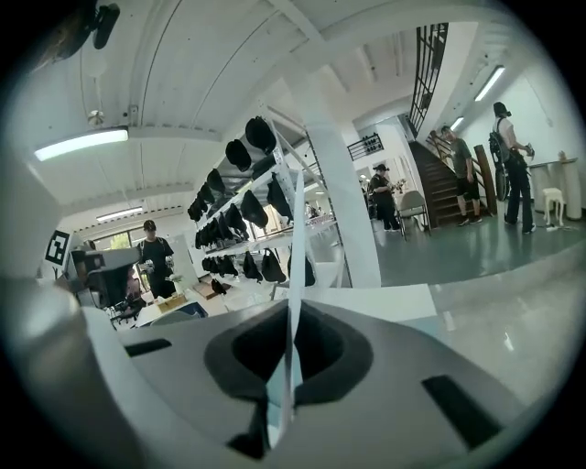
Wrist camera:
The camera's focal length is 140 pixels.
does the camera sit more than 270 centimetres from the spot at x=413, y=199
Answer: No
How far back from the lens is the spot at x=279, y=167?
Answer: Roughly 71.8 centimetres from the viewpoint.
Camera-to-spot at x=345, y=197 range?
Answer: I'd estimate 99.0 centimetres.
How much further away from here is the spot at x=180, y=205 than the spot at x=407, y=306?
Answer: 378.3 centimetres farther.
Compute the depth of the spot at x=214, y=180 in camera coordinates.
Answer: The depth is 110.3 centimetres.
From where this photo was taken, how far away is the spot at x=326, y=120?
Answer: The depth is 91.1 centimetres.
